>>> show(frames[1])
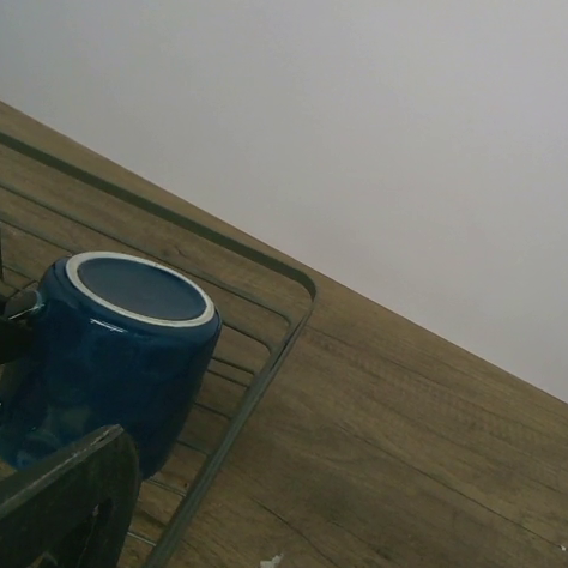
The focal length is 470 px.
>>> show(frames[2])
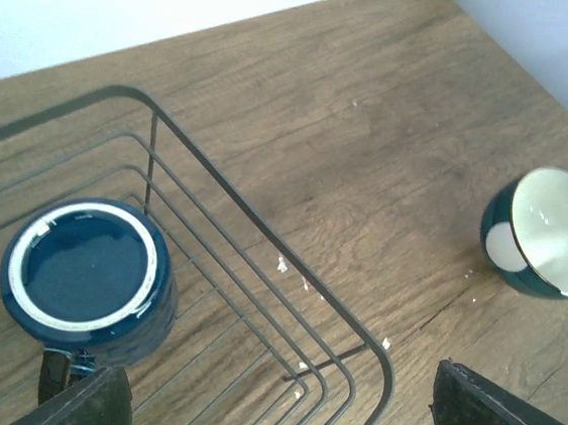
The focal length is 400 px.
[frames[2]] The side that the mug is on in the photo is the left.
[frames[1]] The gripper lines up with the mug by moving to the left.
